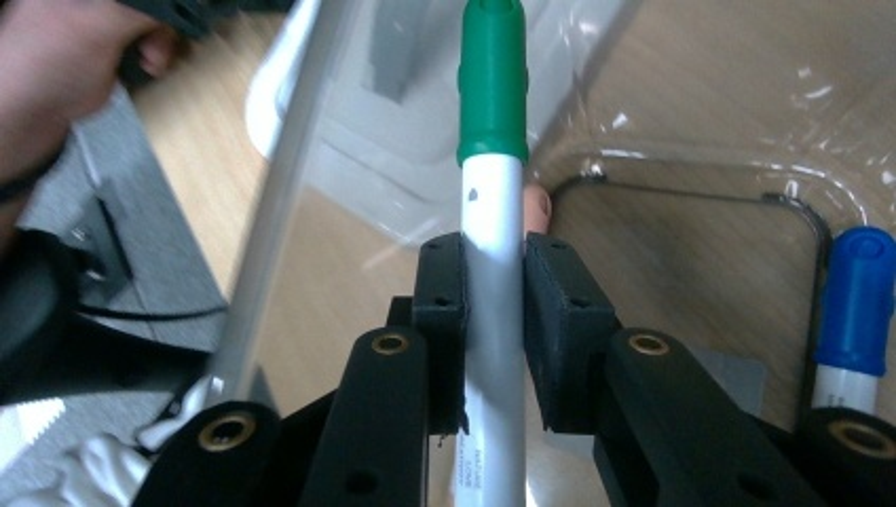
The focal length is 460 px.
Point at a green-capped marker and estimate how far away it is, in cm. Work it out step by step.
Pixel: (493, 79)
Opposite edges: (459, 82), (527, 82)
Apparent size = 527 - 459 = 68 px
Real size ~ 1.7 cm
Depth = focal length * real size / apparent size = 460 * 1.7 / 68 = 11.5 cm
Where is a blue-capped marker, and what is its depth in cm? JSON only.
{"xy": [856, 301], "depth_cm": 14.4}
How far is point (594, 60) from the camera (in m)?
0.206
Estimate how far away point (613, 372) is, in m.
0.070
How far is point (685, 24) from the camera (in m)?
0.195
